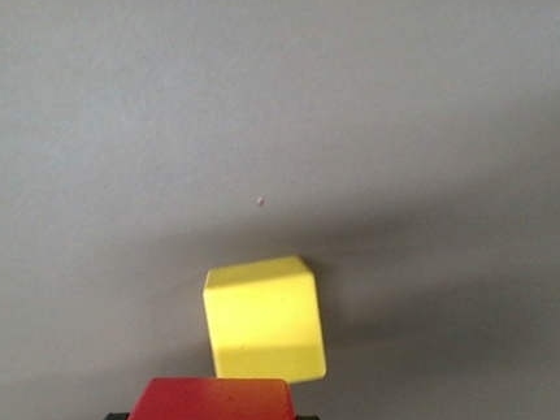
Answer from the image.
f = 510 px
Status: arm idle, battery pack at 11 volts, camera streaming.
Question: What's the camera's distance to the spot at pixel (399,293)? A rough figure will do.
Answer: The depth is 278mm.

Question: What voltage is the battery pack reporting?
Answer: 11 volts

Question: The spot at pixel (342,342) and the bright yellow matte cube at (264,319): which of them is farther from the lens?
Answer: The spot at pixel (342,342), it's more distant.

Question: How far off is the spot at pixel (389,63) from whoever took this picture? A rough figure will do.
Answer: 265mm or so.

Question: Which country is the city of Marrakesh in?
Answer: Morocco

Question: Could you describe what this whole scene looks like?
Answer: A yellow block sits on a plain grey surface, with soft shadows around it. At the bottom edge, a red block is partly in view, with small dark parts on either side that look like gripper tips.

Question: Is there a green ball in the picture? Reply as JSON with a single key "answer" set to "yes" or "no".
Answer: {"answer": "no"}

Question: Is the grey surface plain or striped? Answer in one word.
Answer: Plain

